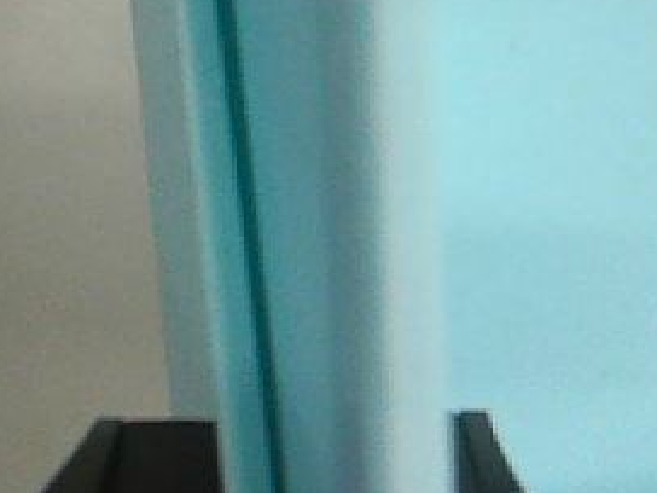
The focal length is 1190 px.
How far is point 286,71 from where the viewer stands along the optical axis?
0.267 ft

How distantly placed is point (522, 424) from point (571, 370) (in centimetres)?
1.3

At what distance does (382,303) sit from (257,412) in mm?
23

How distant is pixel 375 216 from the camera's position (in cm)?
6.9

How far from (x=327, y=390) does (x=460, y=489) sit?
0.03 meters

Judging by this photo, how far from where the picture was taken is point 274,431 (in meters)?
0.09

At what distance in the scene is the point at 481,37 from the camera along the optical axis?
194 mm

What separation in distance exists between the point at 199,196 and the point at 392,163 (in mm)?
35

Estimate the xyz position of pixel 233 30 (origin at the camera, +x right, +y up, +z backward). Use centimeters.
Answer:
(-0.8, 1.8, -9.6)

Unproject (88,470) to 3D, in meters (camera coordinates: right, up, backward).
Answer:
(-0.020, -0.018, -0.100)

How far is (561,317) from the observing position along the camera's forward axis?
19.8 centimetres

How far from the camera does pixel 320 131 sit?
73mm

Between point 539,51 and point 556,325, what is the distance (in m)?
0.04

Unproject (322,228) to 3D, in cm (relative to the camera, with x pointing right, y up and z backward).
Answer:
(0.0, 0.1, -7.5)

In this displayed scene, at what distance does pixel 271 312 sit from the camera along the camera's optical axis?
0.09 m

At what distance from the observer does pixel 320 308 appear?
7.7 centimetres

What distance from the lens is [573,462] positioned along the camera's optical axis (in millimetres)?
208

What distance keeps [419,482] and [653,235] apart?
0.443ft
